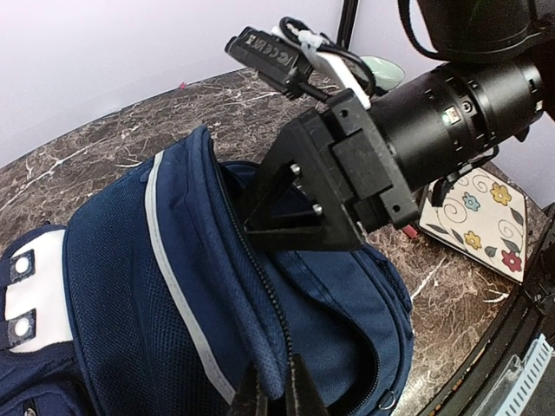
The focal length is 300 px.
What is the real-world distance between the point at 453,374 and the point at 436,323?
71mm

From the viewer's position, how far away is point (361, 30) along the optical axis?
0.740 m

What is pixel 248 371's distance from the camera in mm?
79

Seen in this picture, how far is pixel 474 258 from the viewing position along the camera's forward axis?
0.348 meters

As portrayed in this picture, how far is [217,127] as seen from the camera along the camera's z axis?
512 mm

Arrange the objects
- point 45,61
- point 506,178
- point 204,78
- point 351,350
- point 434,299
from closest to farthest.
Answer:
point 351,350
point 434,299
point 45,61
point 506,178
point 204,78

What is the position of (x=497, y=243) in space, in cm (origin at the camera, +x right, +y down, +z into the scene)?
(35.8, 5.5, 37.1)

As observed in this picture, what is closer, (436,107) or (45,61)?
(436,107)

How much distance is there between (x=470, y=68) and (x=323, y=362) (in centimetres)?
18.0

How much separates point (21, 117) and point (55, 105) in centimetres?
7.9

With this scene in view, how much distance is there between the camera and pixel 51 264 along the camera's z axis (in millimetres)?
179

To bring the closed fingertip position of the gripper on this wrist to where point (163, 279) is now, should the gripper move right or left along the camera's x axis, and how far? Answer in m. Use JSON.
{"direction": "left", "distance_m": 0.060}

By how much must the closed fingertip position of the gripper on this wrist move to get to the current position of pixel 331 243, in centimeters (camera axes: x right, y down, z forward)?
(2.6, -3.8, 4.4)

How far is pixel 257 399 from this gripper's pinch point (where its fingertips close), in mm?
29

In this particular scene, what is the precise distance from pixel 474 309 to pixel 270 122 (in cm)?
45.3

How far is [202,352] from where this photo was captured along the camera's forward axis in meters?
0.129

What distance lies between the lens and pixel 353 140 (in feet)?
0.389

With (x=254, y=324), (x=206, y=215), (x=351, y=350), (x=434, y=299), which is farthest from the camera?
(x=434, y=299)

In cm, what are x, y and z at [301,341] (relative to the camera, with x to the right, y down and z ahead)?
(1.9, 7.9, 16.6)

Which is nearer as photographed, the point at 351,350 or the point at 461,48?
the point at 461,48

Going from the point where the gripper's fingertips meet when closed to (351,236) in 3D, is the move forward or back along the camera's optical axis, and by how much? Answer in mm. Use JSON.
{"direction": "forward", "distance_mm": 38}

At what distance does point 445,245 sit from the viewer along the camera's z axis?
1.249 ft

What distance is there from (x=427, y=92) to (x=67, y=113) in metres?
0.641

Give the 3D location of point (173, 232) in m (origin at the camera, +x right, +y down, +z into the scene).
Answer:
(-0.054, 0.013, 0.161)

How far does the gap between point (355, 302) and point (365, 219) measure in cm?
7.4

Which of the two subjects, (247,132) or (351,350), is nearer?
(351,350)

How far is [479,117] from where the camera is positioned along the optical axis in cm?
11.7
